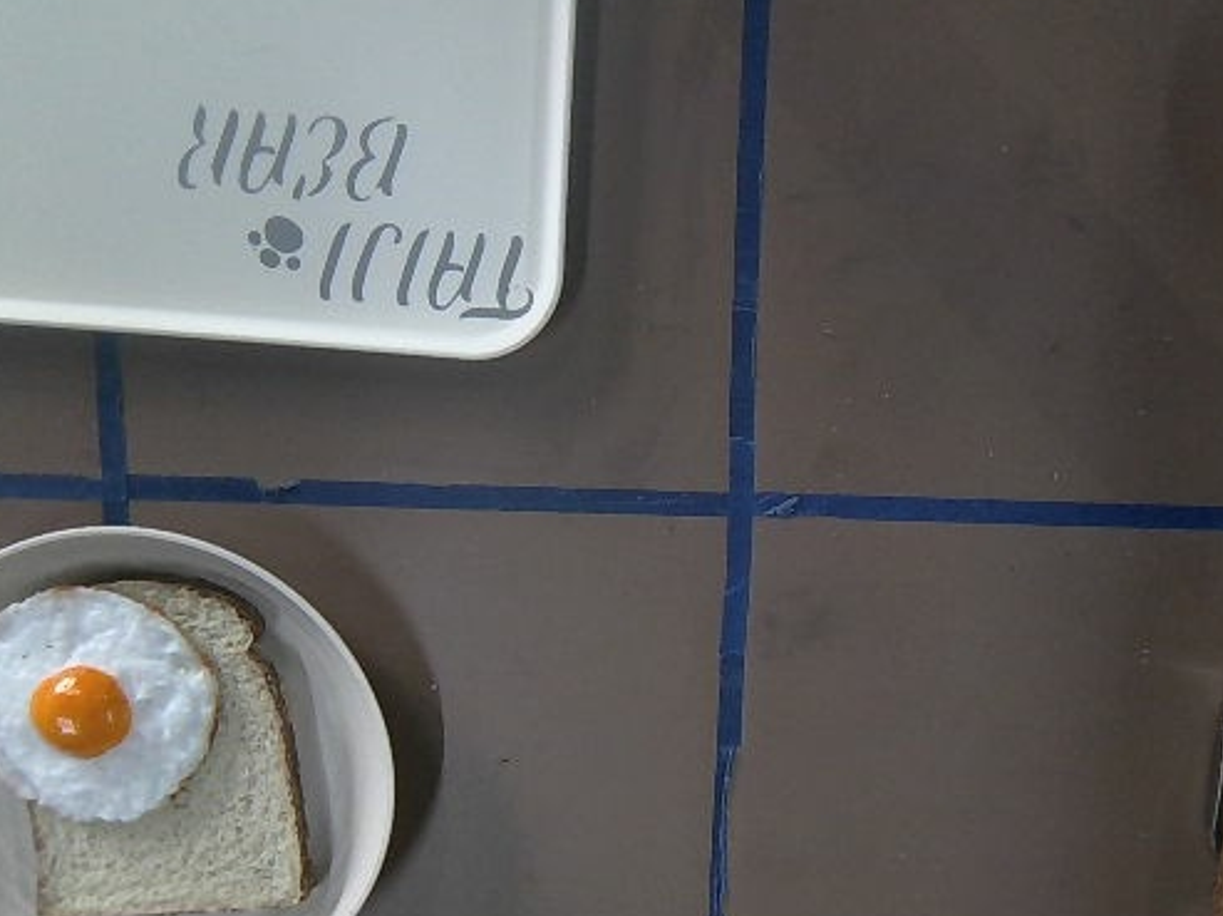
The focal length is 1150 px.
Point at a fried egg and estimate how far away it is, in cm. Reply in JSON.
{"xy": [88, 698], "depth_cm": 42.5}
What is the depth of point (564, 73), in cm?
42.1
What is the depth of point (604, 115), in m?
0.43
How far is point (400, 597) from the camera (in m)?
0.46
